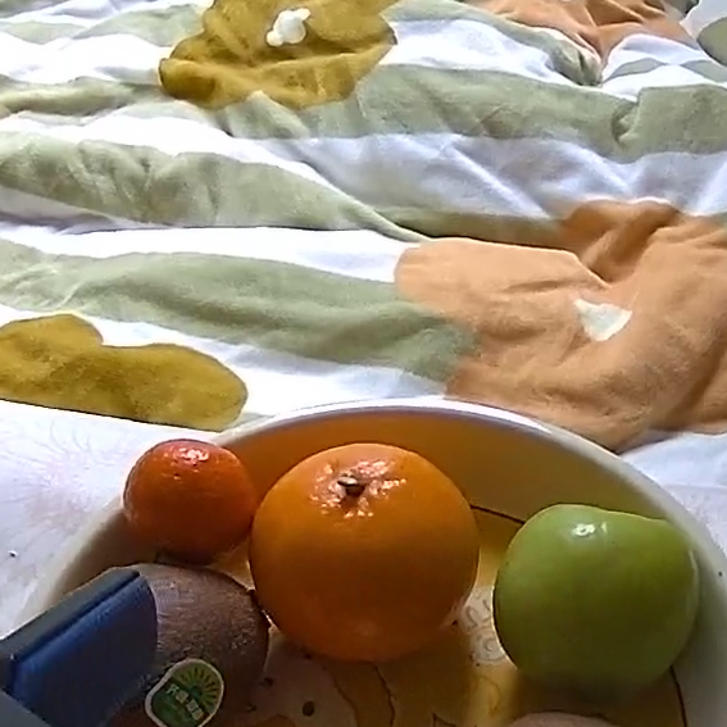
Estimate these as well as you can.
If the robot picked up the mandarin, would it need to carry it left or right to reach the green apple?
Right
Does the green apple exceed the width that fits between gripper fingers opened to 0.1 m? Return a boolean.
False
